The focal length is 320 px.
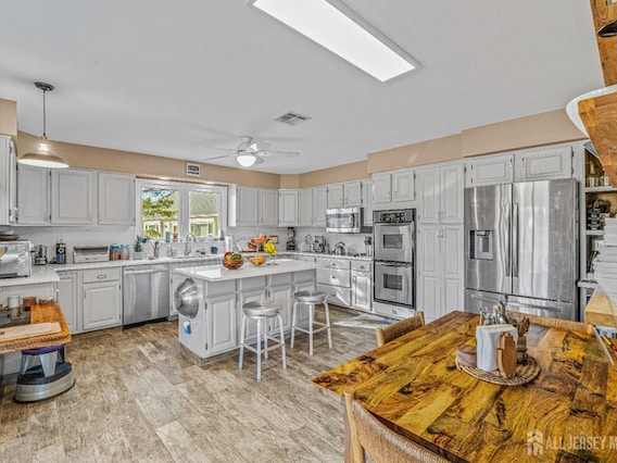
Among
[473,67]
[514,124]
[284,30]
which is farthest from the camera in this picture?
[514,124]

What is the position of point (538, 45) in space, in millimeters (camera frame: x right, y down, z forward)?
(1506, -1225, 2199)

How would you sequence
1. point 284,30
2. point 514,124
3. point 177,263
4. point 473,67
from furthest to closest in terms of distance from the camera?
point 177,263 > point 514,124 > point 473,67 > point 284,30

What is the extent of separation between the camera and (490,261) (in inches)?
149

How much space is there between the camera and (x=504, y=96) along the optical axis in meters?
3.02

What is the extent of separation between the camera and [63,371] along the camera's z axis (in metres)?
2.69

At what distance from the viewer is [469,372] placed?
4.27 ft

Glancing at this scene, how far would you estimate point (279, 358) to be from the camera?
11.3 feet

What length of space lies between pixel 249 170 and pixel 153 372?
4.23 m

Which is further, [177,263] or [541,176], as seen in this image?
[177,263]

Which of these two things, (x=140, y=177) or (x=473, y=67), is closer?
(x=473, y=67)

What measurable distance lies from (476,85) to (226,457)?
11.0 ft

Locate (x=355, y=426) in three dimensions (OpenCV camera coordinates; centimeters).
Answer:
(13, 54, 91)

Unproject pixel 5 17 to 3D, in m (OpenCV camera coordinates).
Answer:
(-1.73, -1.22, 1.77)

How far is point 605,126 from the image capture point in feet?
2.04

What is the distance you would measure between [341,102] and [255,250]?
2.19m

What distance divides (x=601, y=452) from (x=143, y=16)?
8.63 feet

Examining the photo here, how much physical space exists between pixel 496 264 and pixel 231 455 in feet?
10.8

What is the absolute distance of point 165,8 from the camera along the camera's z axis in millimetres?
1734

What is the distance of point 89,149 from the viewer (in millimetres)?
4465

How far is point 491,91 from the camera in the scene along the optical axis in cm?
293

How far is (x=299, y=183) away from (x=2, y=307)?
5226 mm
